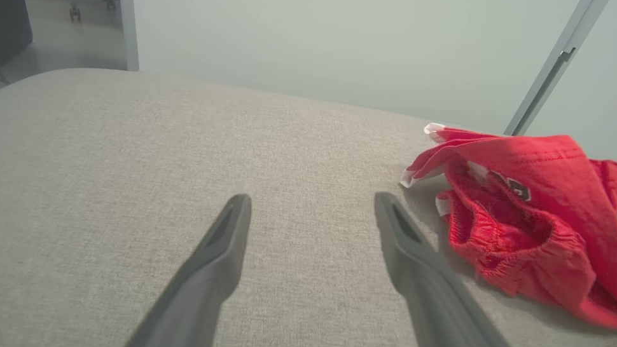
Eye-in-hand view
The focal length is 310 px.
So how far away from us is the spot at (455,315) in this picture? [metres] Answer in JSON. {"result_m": 0.062}
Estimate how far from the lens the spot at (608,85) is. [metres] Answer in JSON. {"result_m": 0.765}
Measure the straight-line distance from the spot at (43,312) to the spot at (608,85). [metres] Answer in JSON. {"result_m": 1.148}
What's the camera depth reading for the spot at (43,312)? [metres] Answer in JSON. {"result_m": 0.160}
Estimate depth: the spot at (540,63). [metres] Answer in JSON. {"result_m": 0.739}
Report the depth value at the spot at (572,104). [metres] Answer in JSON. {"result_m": 0.799}
